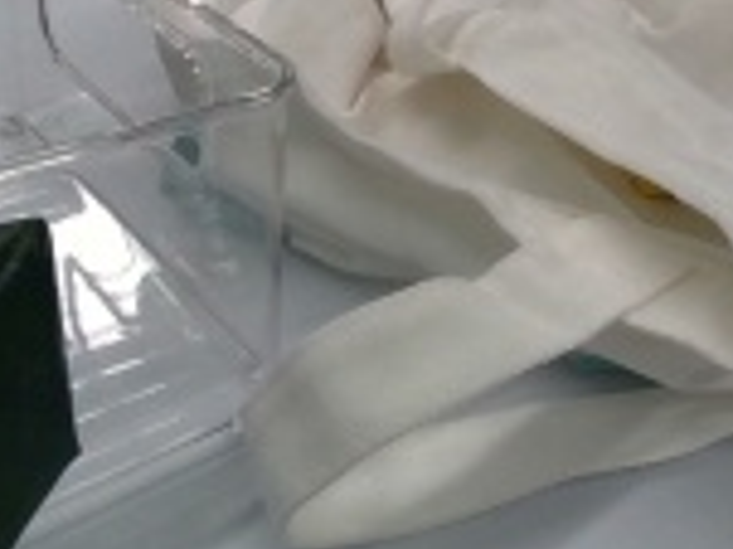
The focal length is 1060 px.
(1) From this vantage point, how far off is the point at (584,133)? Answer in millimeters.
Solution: The camera is separated from the point at (584,133) by 209 millimeters.
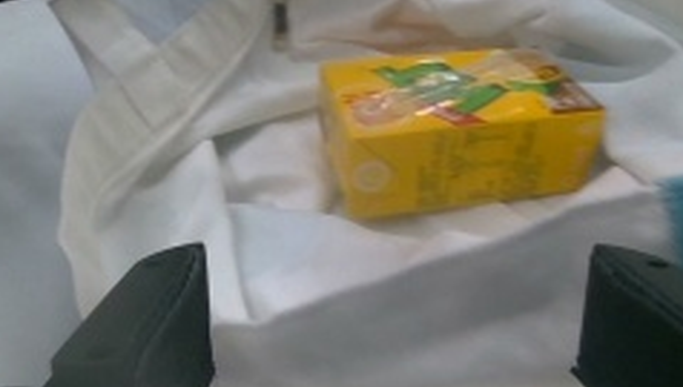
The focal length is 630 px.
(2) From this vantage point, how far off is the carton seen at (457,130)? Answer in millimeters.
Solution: The camera is separated from the carton seen at (457,130) by 244 millimeters.
